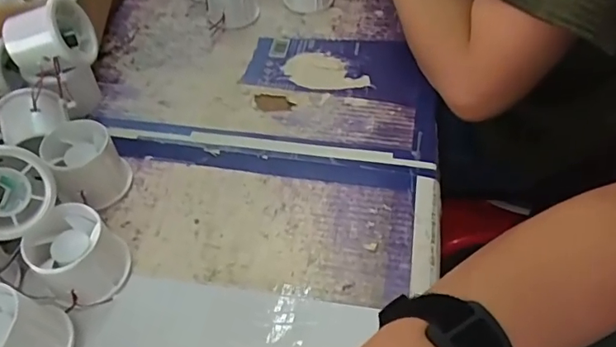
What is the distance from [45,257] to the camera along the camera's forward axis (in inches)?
12.93

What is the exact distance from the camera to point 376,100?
47.4 cm

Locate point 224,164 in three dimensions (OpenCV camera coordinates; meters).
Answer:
(-0.071, -0.007, 0.428)

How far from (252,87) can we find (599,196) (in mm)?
312

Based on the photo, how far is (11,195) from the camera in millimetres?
323

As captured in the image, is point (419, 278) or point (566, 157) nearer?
point (419, 278)

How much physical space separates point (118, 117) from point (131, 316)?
0.649 feet

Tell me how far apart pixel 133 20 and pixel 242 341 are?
403 millimetres

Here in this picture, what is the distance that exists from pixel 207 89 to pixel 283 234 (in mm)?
181

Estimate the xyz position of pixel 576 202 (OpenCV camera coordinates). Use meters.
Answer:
(0.163, 0.018, 0.306)

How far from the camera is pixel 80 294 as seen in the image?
0.334 meters

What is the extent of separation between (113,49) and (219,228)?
272 mm

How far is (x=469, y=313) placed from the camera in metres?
0.237

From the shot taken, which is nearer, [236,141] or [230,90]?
[236,141]

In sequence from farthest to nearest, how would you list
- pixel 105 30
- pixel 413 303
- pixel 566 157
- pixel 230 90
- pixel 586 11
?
pixel 566 157 > pixel 105 30 > pixel 230 90 > pixel 586 11 > pixel 413 303

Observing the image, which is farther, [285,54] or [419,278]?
[285,54]

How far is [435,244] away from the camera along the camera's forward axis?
0.377 m

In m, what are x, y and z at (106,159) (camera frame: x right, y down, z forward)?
(-0.154, -0.010, 0.385)

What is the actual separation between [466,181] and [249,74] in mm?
357

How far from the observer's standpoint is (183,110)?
0.469 m

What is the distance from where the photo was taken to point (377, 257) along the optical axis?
368 mm

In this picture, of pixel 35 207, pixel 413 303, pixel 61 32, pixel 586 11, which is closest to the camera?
pixel 413 303

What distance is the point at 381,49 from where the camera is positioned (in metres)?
0.530
